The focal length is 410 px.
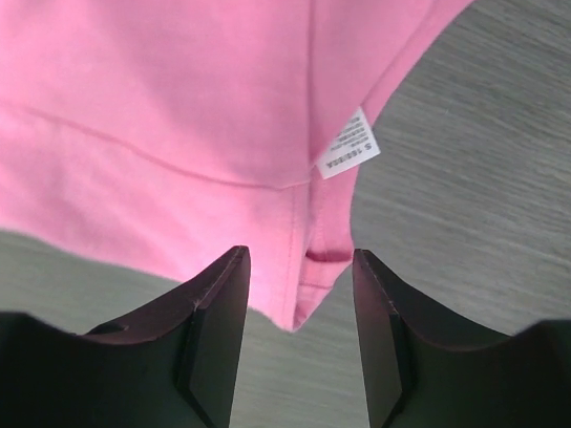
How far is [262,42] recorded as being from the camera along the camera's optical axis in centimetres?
17.6

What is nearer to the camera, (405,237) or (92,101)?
(92,101)

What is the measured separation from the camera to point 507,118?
7.54 inches

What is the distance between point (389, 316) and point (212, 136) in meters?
0.135

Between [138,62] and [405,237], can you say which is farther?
[405,237]

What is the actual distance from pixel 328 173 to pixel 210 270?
106 millimetres

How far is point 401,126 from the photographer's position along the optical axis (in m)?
0.195

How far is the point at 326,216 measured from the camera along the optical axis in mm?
217

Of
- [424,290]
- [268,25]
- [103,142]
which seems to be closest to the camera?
[268,25]

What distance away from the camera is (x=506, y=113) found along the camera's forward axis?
0.626 ft

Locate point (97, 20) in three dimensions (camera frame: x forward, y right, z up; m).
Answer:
(0.171, -0.078, 0.080)

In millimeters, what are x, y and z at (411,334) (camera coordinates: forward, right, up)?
(70, 22, -21)

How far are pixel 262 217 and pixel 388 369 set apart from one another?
0.447ft

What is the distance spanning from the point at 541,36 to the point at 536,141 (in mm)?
50

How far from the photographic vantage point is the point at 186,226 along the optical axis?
0.216 m

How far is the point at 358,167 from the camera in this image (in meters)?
0.205

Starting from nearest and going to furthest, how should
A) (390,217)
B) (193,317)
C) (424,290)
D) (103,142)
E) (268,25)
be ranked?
(193,317) < (268,25) < (103,142) < (390,217) < (424,290)

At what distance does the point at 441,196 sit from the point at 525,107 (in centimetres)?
5.8

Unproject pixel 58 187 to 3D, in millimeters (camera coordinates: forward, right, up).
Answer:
(207, -112, 13)

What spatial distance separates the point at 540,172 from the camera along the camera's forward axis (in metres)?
0.204

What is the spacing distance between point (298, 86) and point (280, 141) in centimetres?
2.7

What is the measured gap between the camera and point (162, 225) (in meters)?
0.216

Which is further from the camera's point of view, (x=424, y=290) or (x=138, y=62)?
(x=424, y=290)
